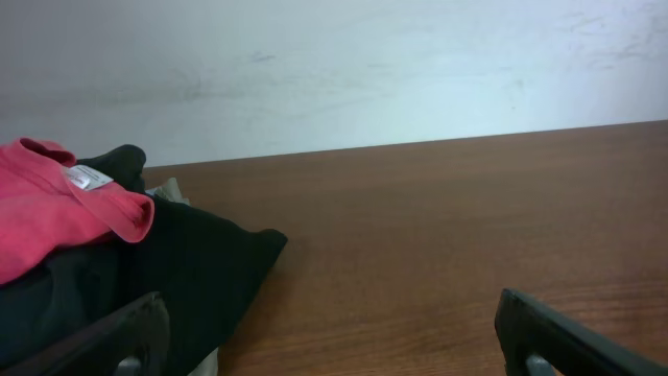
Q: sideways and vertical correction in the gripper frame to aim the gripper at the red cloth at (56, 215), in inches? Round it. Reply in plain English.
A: Move 7 inches to the left and 2 inches down.
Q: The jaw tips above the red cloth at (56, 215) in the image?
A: No.
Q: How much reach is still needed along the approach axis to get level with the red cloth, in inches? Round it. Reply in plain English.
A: Still 5 inches.
